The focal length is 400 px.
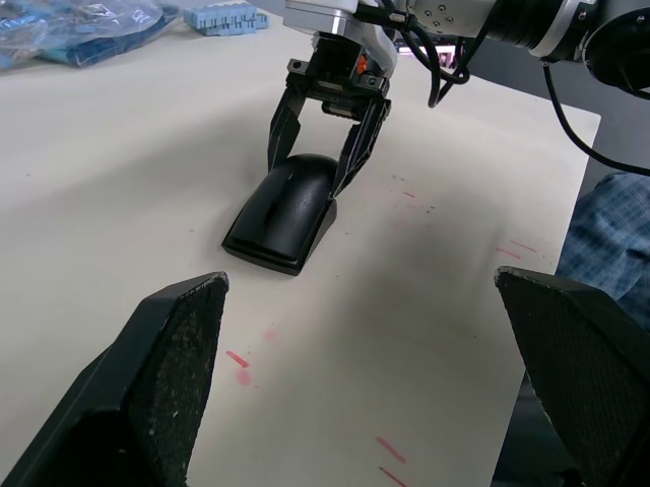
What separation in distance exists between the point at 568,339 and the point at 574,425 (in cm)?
1.5

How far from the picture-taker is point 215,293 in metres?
0.095

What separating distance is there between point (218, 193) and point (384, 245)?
0.475 feet

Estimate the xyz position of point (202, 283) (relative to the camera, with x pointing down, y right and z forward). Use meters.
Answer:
(0.009, -0.028, 0.087)

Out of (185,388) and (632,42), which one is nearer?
(185,388)

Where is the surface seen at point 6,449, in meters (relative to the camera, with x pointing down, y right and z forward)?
(0.090, -0.141, 0.171)

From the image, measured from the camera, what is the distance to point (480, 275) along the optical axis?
302mm

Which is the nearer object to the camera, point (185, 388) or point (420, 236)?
point (185, 388)

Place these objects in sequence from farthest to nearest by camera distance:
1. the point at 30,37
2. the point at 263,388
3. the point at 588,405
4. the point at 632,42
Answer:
the point at 30,37
the point at 632,42
the point at 263,388
the point at 588,405

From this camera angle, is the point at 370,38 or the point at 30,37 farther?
the point at 30,37

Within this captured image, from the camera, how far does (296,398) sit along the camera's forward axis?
204 millimetres

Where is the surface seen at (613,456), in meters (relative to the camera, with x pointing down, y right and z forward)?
(0.034, 0.045, 0.063)

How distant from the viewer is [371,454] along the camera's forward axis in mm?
188

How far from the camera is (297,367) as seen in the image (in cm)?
21.9

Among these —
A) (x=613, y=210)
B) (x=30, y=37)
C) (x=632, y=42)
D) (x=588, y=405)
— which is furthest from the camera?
(x=613, y=210)

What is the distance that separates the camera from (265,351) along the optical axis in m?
0.224

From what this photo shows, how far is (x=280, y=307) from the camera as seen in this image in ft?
0.822

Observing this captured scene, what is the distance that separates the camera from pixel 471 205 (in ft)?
1.245

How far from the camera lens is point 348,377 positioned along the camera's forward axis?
8.56 inches

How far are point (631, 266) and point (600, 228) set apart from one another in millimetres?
90

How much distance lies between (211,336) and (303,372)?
0.443 ft

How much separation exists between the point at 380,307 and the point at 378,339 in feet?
0.086

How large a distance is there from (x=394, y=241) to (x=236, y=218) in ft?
0.404
